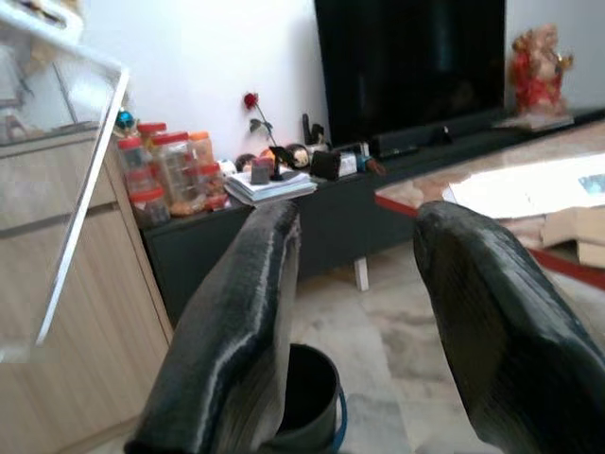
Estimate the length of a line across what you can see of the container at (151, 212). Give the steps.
Physical size: about 10.4 cm
Edge pixels: (145, 191), (155, 225)
Size in the image = sqrt((155 - 145)^2 + (225 - 191)^2) = 35 px
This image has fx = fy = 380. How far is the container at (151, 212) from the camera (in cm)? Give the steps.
Depth = focal length * physical size / size in the image = 380 * 10.4 / 35 = 112.9 cm
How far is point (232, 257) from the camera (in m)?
0.069
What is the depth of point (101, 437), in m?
1.025
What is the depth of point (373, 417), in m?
1.022
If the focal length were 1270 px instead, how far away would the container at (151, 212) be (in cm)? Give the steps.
Depth = focal length * physical size / size in the image = 1270 * 10.4 / 35 = 377.4 cm
